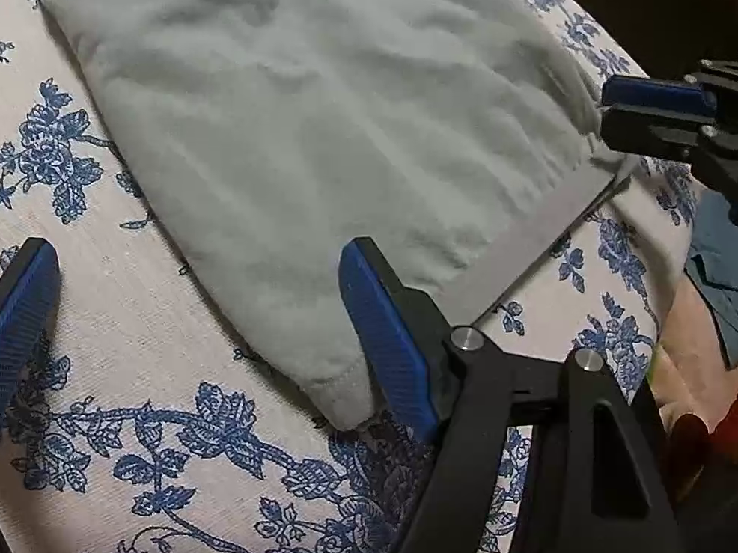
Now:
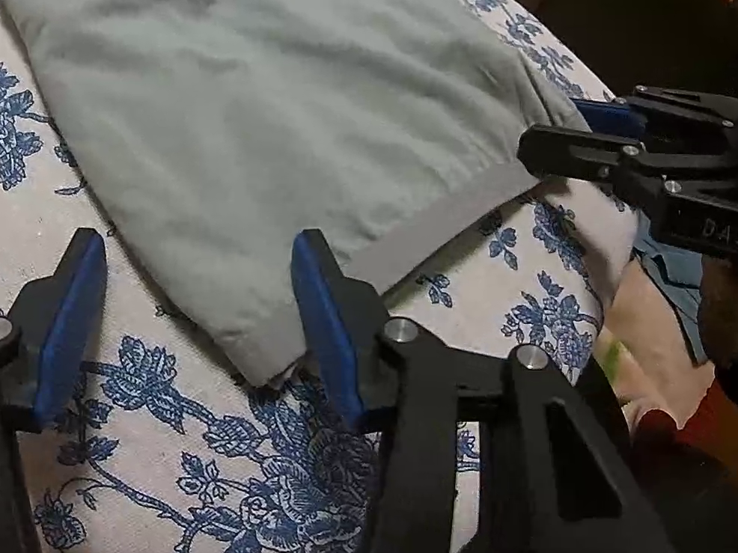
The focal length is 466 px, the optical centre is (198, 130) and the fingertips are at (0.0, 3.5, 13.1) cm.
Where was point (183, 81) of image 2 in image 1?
[252, 99]
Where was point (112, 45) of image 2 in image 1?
[177, 60]
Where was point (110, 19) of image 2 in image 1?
[172, 31]
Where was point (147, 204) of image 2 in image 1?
[222, 240]
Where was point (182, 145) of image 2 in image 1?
[255, 173]
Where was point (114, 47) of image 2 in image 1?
[178, 63]
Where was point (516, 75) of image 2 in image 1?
[577, 82]
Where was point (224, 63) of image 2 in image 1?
[295, 77]
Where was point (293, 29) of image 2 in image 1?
[359, 36]
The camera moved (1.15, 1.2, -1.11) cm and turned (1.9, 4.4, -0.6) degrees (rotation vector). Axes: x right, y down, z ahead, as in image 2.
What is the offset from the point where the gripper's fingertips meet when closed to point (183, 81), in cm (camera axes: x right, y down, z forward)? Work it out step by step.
In image 1: (252, 99)
Lens distortion: small
Without the rotation = (252, 99) rotated by (-1.9, -4.4, 0.6) degrees = (216, 115)
Parallax in y = 115 - 81 = 34 px
Pixels from centre = 115 - 130 = -15 px
Depth = (focal length * move down - pixels from centre * move ahead) / parallax = (466 * 1.2 - (-15) * (-1.11)) / 34 = (559.2 - 16.65) / 34 = 542.55 / 34 = 16.0 cm
Right of the camera = (x - centre x) * depth / focal length = (183 - 198) * 16.0 / 466 = -0.5 cm
Down from the camera = (y - centre y) * depth / focal length = (81 - 130) * 16.0 / 466 = -1.7 cm
From the fingertips = (right, down, depth) - fingertips = (-0.5, -1.7, 16.0) - (0.0, 3.5, 13.1) = (-0.5, -5.2, 2.9) cm
Between the fingers? no
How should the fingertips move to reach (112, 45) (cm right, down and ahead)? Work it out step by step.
In image 1: (177, 60)
Lens distortion: small
Without the rotation = (177, 60) rotated by (-1.9, -4.4, 0.6) degrees = (142, 75)
Parallax in x = 142 - 112 = 30 px
Pixels from centre = 142 - 198 = -56 px
Depth = (focal length * move right - pixels from centre * move ahead) / parallax = (466 * 1.15 - (-56) * (-1.11)) / 30 = (535.9 - 62.16) / 30 = 473.74 / 30 = 15.8 cm
Right of the camera = (x - centre x) * depth / focal length = (112 - 198) * 15.8 / 466 = -2.9 cm
Down from the camera = (y - centre y) * depth / focal length = (45 - 130) * 15.8 / 466 = -2.9 cm
From the fingertips = (right, down, depth) - fingertips = (-2.9, -2.9, 15.8) - (0.0, 3.5, 13.1) = (-2.9, -6.4, 2.7) cm
Between the fingers? no
